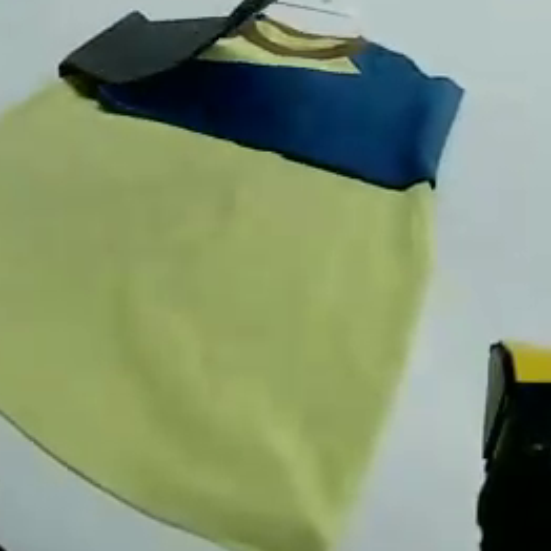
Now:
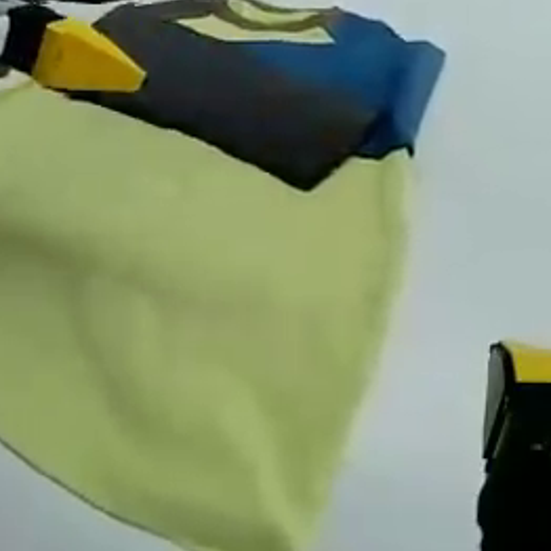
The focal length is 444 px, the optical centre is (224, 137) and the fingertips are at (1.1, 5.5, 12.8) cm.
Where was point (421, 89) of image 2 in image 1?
[442, 124]
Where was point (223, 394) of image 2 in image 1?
[257, 398]
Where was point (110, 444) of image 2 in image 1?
[143, 441]
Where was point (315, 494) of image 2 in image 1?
[348, 493]
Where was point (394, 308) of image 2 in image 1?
[415, 331]
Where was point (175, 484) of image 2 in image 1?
[210, 481]
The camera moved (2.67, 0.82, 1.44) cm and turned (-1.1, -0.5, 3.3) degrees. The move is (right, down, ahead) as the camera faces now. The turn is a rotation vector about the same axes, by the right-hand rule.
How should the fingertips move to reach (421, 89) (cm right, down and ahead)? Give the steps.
Same point in image 1: (442, 124)
Lens distortion: too large to triangulate
Depth by eye ≈ 29.9 cm
Right of the camera ≈ 14.3 cm
Down from the camera ≈ -3.5 cm
From the fingertips = (right, down, depth) − fingertips = (14.3, -3.5, 29.9) − (1.1, 5.5, 12.8) = (13.2, -9.0, 17.1) cm
Between the fingers? no
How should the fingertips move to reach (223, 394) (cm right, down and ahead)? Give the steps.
Same point in image 1: (257, 398)
Lens distortion: too large to triangulate
Depth by eye ≈ 16.6 cm
Right of the camera ≈ 0.0 cm
Down from the camera ≈ 10.9 cm
From the fingertips = (right, down, depth) − fingertips = (0.0, 10.9, 16.6) − (1.1, 5.5, 12.8) = (-1.1, 5.4, 3.8) cm
Between the fingers? no
